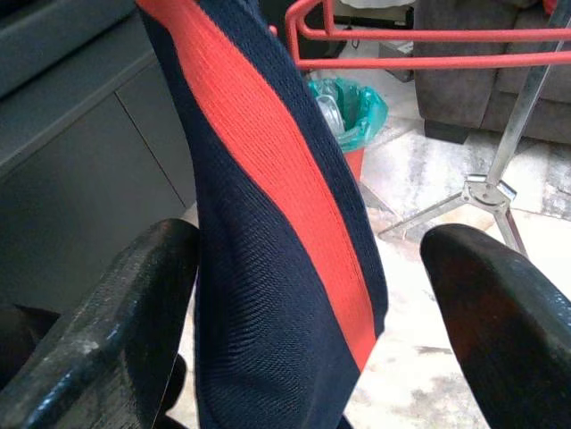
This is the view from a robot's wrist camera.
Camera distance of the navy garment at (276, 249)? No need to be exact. 3 inches
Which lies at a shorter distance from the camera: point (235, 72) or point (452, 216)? Point (235, 72)
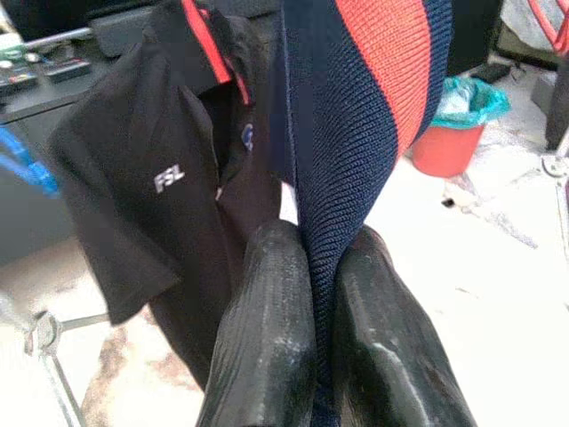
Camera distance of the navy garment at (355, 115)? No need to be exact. 3 inches
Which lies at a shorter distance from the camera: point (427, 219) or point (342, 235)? Point (342, 235)
